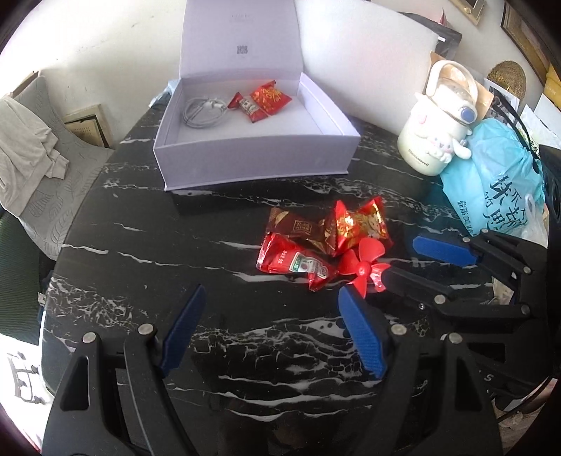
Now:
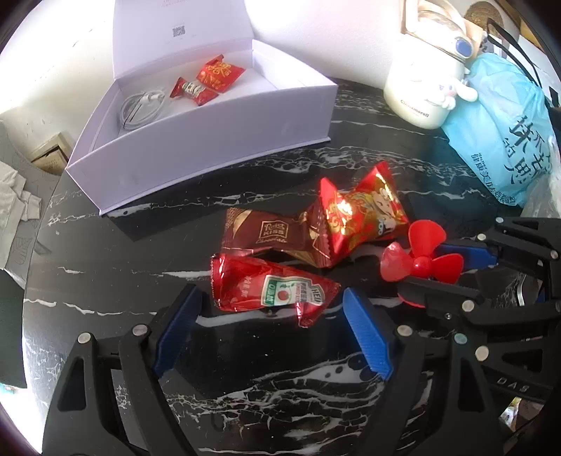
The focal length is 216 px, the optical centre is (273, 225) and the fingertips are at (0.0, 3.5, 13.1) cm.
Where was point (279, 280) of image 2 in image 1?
[303, 257]
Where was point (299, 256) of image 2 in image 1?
[317, 244]
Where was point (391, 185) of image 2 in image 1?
[382, 213]
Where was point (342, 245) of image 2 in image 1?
[343, 243]
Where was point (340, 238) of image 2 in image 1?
[343, 239]
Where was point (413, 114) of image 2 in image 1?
[416, 162]
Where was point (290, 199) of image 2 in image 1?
[314, 209]
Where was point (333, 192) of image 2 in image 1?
[344, 210]
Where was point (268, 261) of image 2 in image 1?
[298, 244]
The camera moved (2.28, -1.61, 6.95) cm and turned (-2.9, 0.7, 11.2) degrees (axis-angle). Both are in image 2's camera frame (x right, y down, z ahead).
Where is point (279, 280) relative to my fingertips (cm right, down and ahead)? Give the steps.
Same point in image 1: (303, 257)
Lens distortion: small
Corrected for the turn = (303, 257) rotated by (2.9, -0.7, -11.2) degrees = (305, 240)
Disparity in y = 240 − 280 = -40 px
Pixels from centre = 240 − 225 = 15 px
Depth = (focal length × move down − pixels from centre × move ahead) / disparity = (216 × (-1.61) − 15 × 6.95) / (-40) = (-347.76 − 104.25) / (-40) = -452.01 / (-40) = 11.3 cm
Right of the camera = (x − centre x) × depth / focal length = (279 − 273) × 11.3 / 216 = 0.3 cm
Down from the camera = (y − centre y) × depth / focal length = (280 − 225) × 11.3 / 216 = 2.9 cm
Offset = (right, down, depth) − fingertips = (0.3, 2.9, 11.3) − (0.0, 3.5, 13.1) = (0.3, -0.6, -1.8) cm
Between the fingers? yes
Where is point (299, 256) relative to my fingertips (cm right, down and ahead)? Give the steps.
Same point in image 1: (317, 244)
Lens distortion: small
Corrected for the turn = (317, 244) rotated by (2.9, -0.7, -11.2) degrees = (316, 224)
Disparity in y = 224 − 256 = -32 px
Pixels from centre = 224 − 225 = -1 px
Depth = (focal length × move down − pixels from centre × move ahead) / disparity = (216 × (-1.61) − (-1) × 6.95) / (-32) = (-347.76 − (-6.95)) / (-32) = -340.81 / (-32) = 10.7 cm
Right of the camera = (x − centre x) × depth / focal length = (299 − 273) × 10.7 / 216 = 1.3 cm
Down from the camera = (y − centre y) × depth / focal length = (256 − 225) × 10.7 / 216 = 1.5 cm
Offset = (right, down, depth) − fingertips = (1.3, 1.5, 10.7) − (0.0, 3.5, 13.1) = (1.3, -2.0, -2.4) cm
Between the fingers? no
